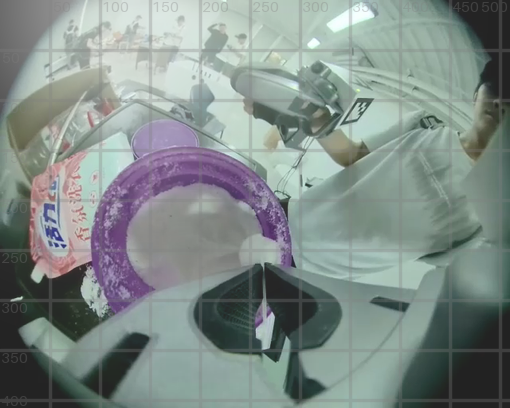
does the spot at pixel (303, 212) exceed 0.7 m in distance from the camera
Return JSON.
{"answer": false}

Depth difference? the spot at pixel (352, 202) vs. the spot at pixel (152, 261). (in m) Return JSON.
{"answer_m": 0.203}

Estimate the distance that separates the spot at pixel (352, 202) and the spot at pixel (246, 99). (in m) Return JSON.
{"answer_m": 0.369}

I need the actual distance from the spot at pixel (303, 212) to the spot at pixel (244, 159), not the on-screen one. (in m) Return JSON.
{"answer_m": 0.297}

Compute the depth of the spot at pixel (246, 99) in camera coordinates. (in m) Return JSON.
{"answer_m": 0.135}

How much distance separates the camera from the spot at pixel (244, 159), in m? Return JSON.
{"answer_m": 0.374}

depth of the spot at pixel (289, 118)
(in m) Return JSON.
{"answer_m": 0.163}

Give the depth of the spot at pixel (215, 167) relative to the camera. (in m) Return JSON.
{"answer_m": 0.128}

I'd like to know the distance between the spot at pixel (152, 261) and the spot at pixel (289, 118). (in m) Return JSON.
{"answer_m": 0.270}

